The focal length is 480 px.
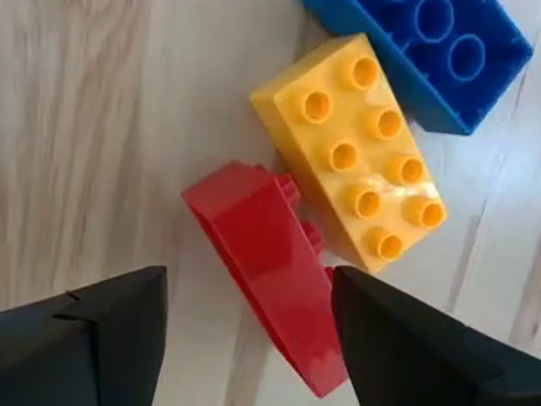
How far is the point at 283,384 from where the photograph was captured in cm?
16.5

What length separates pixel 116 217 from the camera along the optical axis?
130 millimetres

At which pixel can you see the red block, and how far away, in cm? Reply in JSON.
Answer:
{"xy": [266, 268], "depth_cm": 12.2}

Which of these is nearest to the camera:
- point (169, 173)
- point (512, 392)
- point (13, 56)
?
point (512, 392)

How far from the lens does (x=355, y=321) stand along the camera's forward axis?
94mm

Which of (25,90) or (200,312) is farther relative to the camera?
(200,312)

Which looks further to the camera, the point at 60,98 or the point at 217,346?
the point at 217,346

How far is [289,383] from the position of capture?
0.544ft

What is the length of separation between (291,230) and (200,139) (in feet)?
0.123

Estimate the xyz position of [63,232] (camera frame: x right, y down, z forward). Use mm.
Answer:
(-57, 8, 125)

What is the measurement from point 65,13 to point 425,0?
0.095 metres

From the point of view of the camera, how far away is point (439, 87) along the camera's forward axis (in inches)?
5.53

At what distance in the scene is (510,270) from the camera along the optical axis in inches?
7.69

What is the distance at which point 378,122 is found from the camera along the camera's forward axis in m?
0.137

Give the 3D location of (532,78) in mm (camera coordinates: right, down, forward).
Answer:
(91, -44, 178)

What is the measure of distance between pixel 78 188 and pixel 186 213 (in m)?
0.032

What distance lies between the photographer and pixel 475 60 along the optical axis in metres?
0.139

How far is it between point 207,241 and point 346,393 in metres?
0.082
